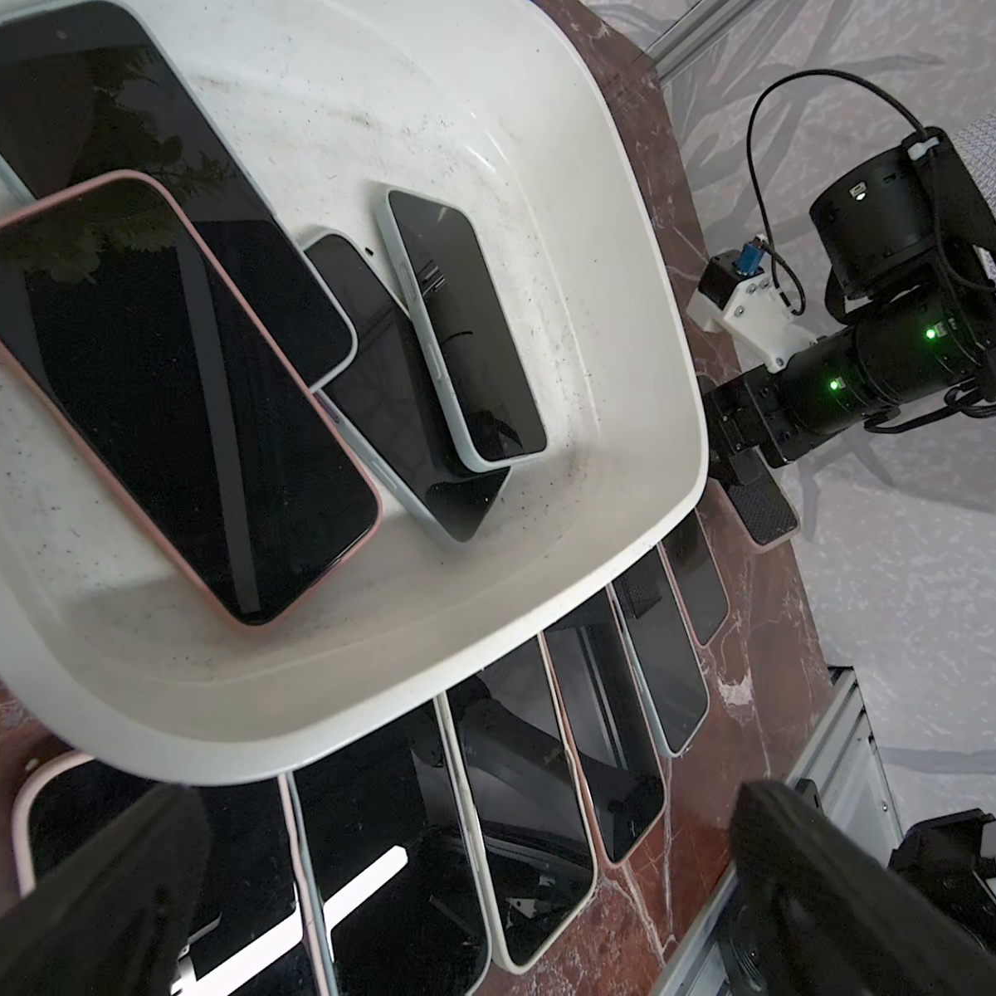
displacement to the pink-cased phone near (118,174), fingertip origin, gripper axes
The move is 11.9 centimeters left, 9.4 centimeters up and 15.4 centimeters forward.

